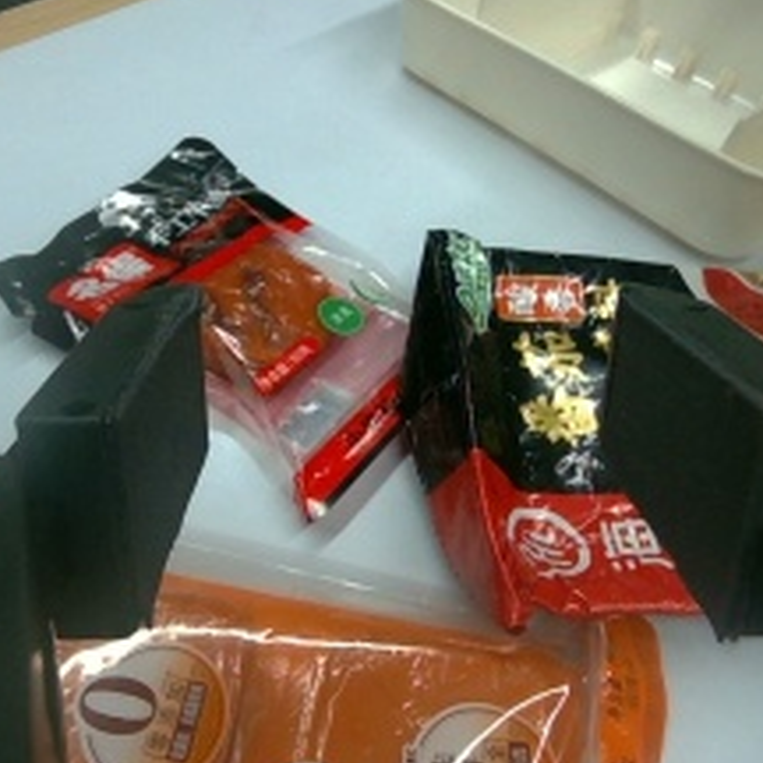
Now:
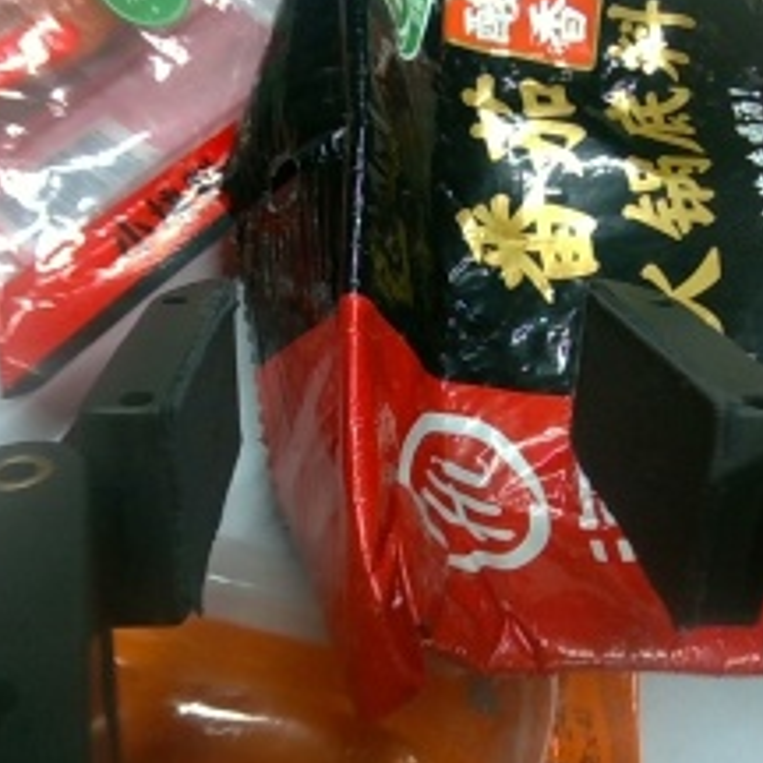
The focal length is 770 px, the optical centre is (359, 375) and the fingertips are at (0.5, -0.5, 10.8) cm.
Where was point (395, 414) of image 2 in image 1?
[503, 507]
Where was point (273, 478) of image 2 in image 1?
[445, 551]
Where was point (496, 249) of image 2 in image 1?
[542, 423]
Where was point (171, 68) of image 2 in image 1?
[358, 354]
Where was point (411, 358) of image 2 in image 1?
[506, 481]
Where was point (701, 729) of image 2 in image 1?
[705, 677]
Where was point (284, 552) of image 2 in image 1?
[455, 589]
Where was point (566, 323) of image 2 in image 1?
[585, 456]
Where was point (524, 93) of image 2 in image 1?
[547, 340]
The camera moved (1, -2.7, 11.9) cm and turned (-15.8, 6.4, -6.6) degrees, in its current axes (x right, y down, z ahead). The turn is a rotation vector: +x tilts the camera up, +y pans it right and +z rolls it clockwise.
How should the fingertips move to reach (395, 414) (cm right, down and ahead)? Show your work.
Same point in image 1: (503, 507)
Lens distortion: small
With the camera's turn undone = (503, 507) rotated by (15.8, -6.4, 6.6) degrees = (410, 303)
Disparity in y = 303 - 414 = -111 px
Pixels from centre = 303 - 375 = -72 px
Depth = (focal length * move down - pixels from centre * move ahead) / disparity = (770 * (-2.7) - (-72) * 11.9) / (-111) = (-2079 - (-856.8)) / (-111) = -1222.2 / (-111) = 11.0 cm
Right of the camera = (x - centre x) * depth / focal length = (395 - 359) * 11.0 / 770 = 0.5 cm
Down from the camera = (y - centre y) * depth / focal length = (414 - 375) * 11.0 / 770 = 0.6 cm
Offset = (right, down, depth) - fingertips = (0.5, 0.6, 11.0) - (0.5, -0.5, 10.8) = (0.0, 1.1, 0.2) cm
If I closed now, would that point be between the fingertips? maybe
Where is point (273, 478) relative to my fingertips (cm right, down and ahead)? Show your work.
Same point in image 1: (445, 551)
Lens distortion: small
With the camera's turn undone = (445, 551) rotated by (15.8, -6.4, 6.6) degrees = (349, 339)
Disparity in y = 339 - 478 = -139 px
Pixels from centre = 339 - 375 = -36 px
Depth = (focal length * move down - pixels from centre * move ahead) / disparity = (770 * (-2.7) - (-36) * 11.9) / (-139) = (-2079 - (-428.4)) / (-139) = -1650.6 / (-139) = 11.9 cm
Right of the camera = (x - centre x) * depth / focal length = (273 - 359) * 11.9 / 770 = -1.3 cm
Down from the camera = (y - centre y) * depth / focal length = (478 - 375) * 11.9 / 770 = 1.6 cm
Offset = (right, down, depth) - fingertips = (-1.3, 1.6, 11.9) - (0.5, -0.5, 10.8) = (-1.8, 2.1, 1.1) cm
If I closed now, would that point be between the fingertips? no
